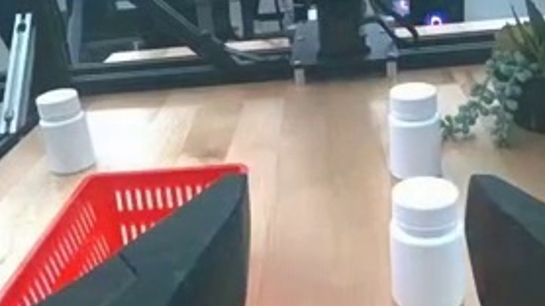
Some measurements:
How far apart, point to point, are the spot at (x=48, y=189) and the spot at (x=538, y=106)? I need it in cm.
around 43.1 cm

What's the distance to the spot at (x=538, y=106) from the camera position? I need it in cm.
around 53.4 cm

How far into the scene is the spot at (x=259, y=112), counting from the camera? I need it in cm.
around 67.5 cm

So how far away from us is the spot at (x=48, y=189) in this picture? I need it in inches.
around 22.4 in

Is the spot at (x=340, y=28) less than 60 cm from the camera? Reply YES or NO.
NO

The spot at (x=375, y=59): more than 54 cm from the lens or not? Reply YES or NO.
YES

